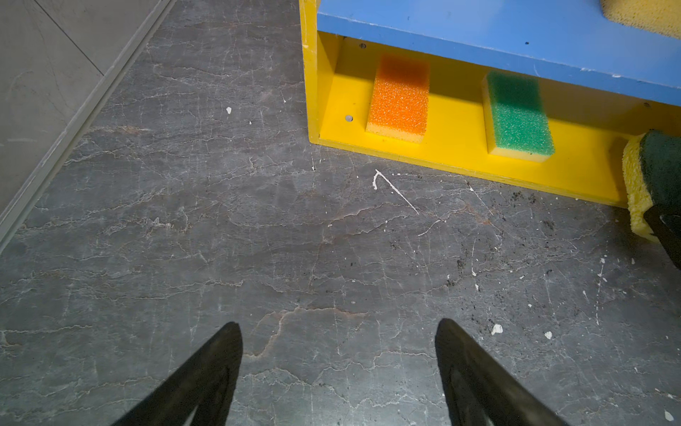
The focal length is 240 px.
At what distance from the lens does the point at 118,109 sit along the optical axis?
0.970 feet

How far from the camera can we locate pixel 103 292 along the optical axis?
22.1 cm

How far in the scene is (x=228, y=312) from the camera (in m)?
0.22

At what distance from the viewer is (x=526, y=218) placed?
280 millimetres

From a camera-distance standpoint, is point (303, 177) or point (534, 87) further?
point (534, 87)

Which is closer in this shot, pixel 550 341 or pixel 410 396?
pixel 410 396

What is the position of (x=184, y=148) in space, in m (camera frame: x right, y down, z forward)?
(-0.185, -0.060, 0.282)

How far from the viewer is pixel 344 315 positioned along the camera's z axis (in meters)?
0.23

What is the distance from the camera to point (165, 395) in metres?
0.06

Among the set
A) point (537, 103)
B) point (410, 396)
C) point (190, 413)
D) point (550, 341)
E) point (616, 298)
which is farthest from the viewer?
point (537, 103)

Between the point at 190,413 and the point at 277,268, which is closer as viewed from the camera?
the point at 190,413

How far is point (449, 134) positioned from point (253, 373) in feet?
1.05

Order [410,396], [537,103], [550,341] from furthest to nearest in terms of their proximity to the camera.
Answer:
[537,103] > [550,341] > [410,396]

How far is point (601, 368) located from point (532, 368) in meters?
0.07

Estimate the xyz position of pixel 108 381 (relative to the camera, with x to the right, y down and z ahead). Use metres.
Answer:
(-0.192, 0.139, 0.197)

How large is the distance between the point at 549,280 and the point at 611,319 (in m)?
0.06

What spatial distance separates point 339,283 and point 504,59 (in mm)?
218

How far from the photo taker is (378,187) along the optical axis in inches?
11.07

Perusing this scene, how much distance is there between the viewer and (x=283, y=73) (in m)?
0.34

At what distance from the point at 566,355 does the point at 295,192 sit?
30.9 cm

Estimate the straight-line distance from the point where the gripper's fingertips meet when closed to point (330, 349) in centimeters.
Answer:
14.3

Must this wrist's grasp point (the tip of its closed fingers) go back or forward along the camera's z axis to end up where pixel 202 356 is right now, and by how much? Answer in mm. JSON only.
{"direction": "back", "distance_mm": 21}

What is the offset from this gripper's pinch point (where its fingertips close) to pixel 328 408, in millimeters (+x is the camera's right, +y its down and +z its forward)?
(-9, 112, 107)

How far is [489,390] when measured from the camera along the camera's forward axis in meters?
0.06

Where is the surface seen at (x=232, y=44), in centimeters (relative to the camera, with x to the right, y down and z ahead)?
(-15.9, -21.6, 35.0)

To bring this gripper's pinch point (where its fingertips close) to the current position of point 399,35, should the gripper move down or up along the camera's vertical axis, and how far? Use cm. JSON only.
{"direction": "up", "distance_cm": 16.0}

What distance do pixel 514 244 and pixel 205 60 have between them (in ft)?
1.49
